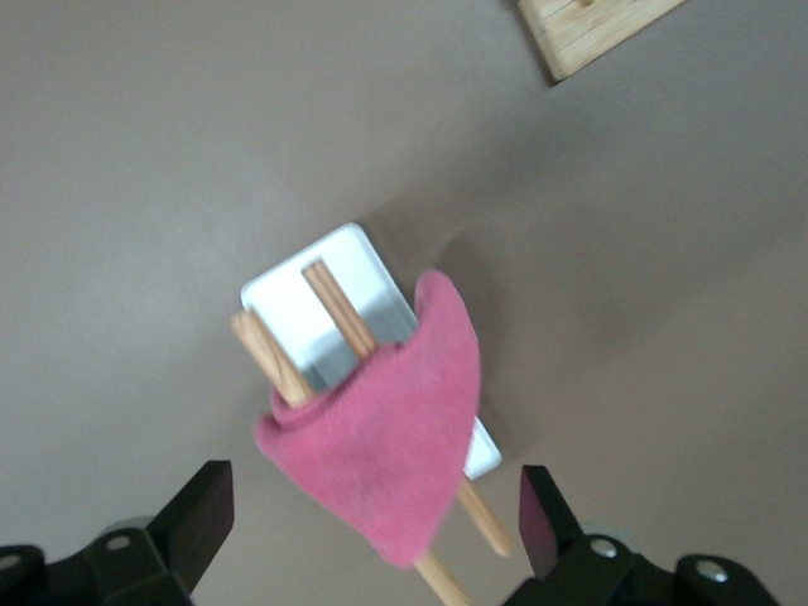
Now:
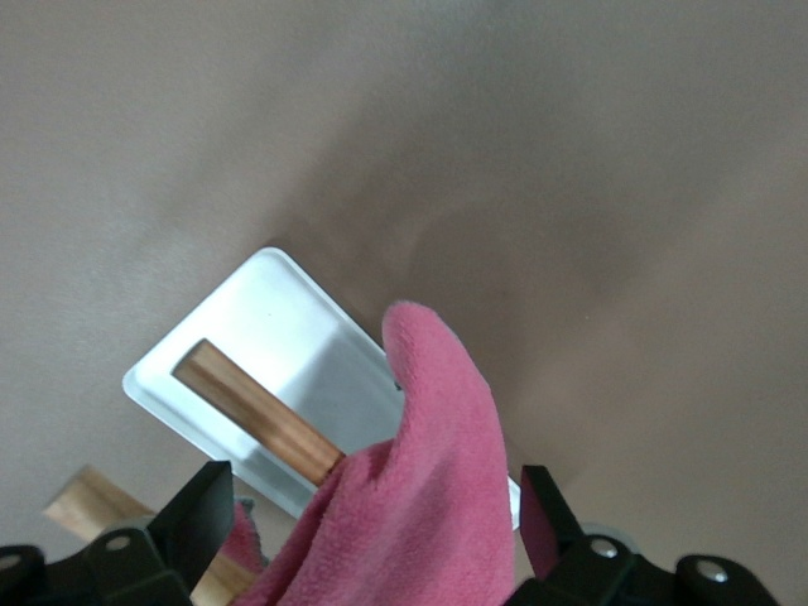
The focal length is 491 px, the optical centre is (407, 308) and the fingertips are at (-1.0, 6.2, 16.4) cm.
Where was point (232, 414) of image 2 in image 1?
[326, 302]
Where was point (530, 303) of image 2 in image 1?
[522, 300]
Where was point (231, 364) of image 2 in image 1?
[330, 276]
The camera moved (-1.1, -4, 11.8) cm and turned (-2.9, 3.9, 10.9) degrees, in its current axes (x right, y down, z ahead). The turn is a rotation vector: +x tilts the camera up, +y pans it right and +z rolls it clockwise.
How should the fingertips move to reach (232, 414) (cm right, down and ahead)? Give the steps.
Match in image 1: (326, 302)
Lens distortion: small
Corrected for the turn = (326, 302) rotated by (2.9, -3.9, -10.9) degrees = (289, 296)
Disparity in y = 296 - 414 = -118 px
Pixels from centre = 296 - 308 = -12 px
Depth = (focal length * move down - pixels from centre * move ahead) / disparity = (491 * (-4) - (-12) * 11.8) / (-118) = (-1964 - (-141.6)) / (-118) = -1822.4 / (-118) = 15.4 cm
Right of the camera = (x - centre x) * depth / focal length = (232 - 407) * 15.4 / 491 = -5.5 cm
Down from the camera = (y - centre y) * depth / focal length = (414 - 308) * 15.4 / 491 = 3.3 cm
Offset = (right, down, depth) - fingertips = (-5.5, 3.3, 15.4) - (-1.0, 6.2, 16.4) = (-4.5, -2.9, -1.0) cm
Would the fingertips close on that exact spot? no
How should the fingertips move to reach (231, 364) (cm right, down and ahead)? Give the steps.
Match in image 1: (330, 276)
Lens distortion: small
Corrected for the turn = (330, 276) rotated by (2.9, -3.9, -10.9) degrees = (288, 269)
Disparity in y = 269 - 364 = -95 px
Pixels from centre = 269 - 308 = -39 px
Depth = (focal length * move down - pixels from centre * move ahead) / disparity = (491 * (-4) - (-39) * 11.8) / (-95) = (-1964 - (-460.2)) / (-95) = -1503.8 / (-95) = 15.8 cm
Right of the camera = (x - centre x) * depth / focal length = (231 - 407) * 15.8 / 491 = -5.7 cm
Down from the camera = (y - centre y) * depth / focal length = (364 - 308) * 15.8 / 491 = 1.8 cm
Offset = (right, down, depth) - fingertips = (-5.7, 1.8, 15.8) - (-1.0, 6.2, 16.4) = (-4.7, -4.4, -0.6) cm
Would the fingertips close on that exact spot? no
